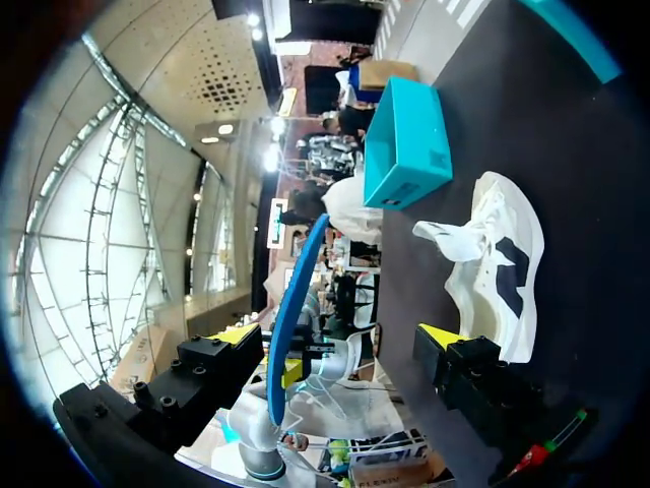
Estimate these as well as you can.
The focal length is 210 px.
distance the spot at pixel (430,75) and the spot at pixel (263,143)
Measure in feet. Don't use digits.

Seventeen feet.

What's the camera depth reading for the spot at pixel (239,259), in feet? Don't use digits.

Twenty-two feet.

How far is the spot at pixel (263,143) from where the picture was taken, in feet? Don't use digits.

Eighteen feet.

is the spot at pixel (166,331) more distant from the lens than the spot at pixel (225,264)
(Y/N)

N.

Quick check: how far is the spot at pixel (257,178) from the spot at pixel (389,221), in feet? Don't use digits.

Twenty feet.

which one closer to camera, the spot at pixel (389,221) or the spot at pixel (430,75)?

The spot at pixel (389,221).

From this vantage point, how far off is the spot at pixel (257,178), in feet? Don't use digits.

Twenty feet.

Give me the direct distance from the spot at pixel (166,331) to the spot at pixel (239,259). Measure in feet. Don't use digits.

Twelve feet.

